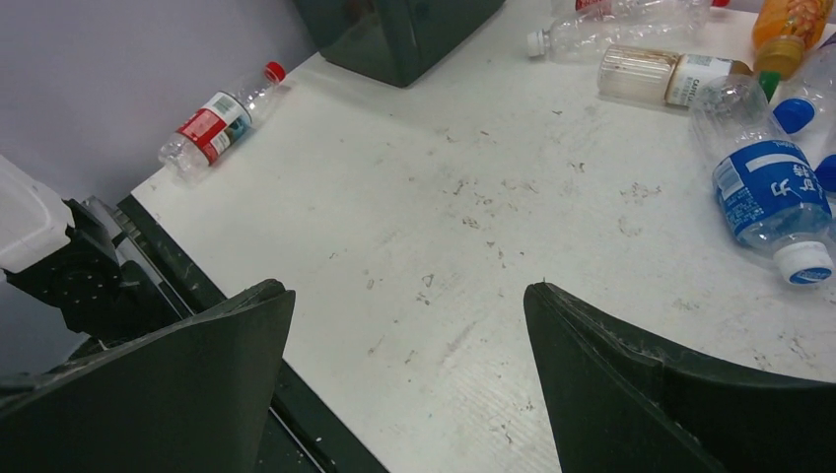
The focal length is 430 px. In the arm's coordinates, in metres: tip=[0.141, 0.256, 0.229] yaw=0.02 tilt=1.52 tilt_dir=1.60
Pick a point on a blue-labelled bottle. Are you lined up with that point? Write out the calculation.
Blue-labelled bottle: at (769, 192)
Spot straight below the gripper: (480, 435)
Error right in the picture ≈ 0.249 m
Error up in the picture ≈ 0.152 m
Picture right, in the arm's axes = (cos(yaw), sin(yaw)) = (cos(0.02), sin(0.02)) = (1.000, 0.020)
Picture up, in the arm's axes = (-sin(yaw), cos(yaw)) = (-0.020, 1.000)
Move = error right × picture right + error up × picture up = 0.249 × (1.000, 0.020) + 0.152 × (-0.020, 1.000) = (0.246, 0.157) m
New position = tip + move = (0.141, 0.256) + (0.246, 0.157) = (0.387, 0.413) m
Length of the move = √(0.246² + 0.157²) = 0.292 m
Lined up (within 0.02 m)? 0.292 ≥ 0.02, so no
